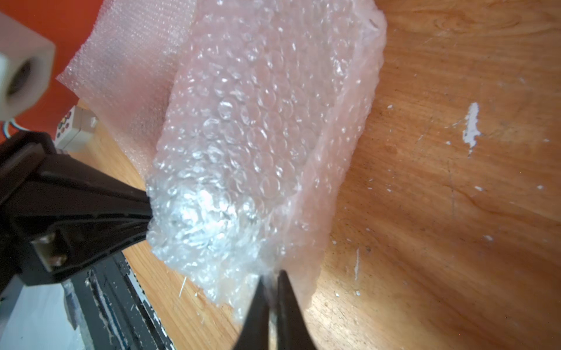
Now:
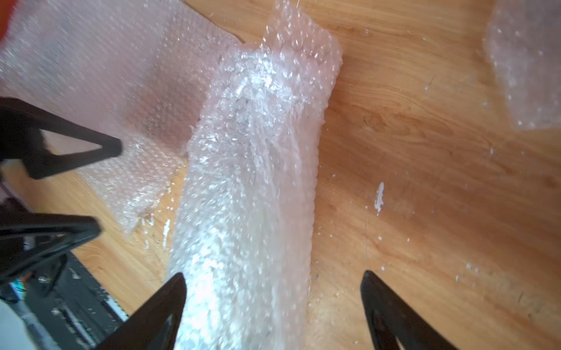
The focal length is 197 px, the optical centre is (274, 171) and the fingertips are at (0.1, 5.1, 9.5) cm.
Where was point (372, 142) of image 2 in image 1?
[450, 50]
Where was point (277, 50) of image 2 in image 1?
out of view
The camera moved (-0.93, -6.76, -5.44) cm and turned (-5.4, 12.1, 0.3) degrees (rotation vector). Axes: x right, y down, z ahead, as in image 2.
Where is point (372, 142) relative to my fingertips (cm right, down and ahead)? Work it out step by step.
Match in image 1: (450, 50)
Lens distortion: small
Corrected for the turn = (450, 50) rotated by (5.4, -12.1, -0.3) degrees = (393, 43)
Parallax in y = 43 - 142 = -99 px
Pixels from centre = 43 - 171 = -128 px
Depth = (focal length · move down - pixels from centre · move ahead) / parallax = (197 · (-6.76) - (-128) · (-5.44)) / (-99) = (-1331.72 - 696.32) / (-99) = -2028.04 / (-99) = 20.5 cm
Right of the camera ≈ 10.2 cm
Down from the camera ≈ -2.8 cm
From the fingertips = (right, down, depth) - fingertips = (10.2, -2.8, 20.5) - (0.1, 5.1, 9.5) = (10.1, -7.9, 11.0) cm
Between the fingers? no
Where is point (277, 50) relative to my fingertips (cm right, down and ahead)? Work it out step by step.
Match in image 1: out of view, so can't triangulate
Depth by eye ≈ 14.9 cm
Right of the camera ≈ 0.2 cm
Down from the camera ≈ -8.5 cm
From the fingertips = (right, down, depth) - fingertips = (0.2, -8.5, 14.9) - (0.1, 5.1, 9.5) = (0.1, -13.6, 5.4) cm
Between the fingers? no
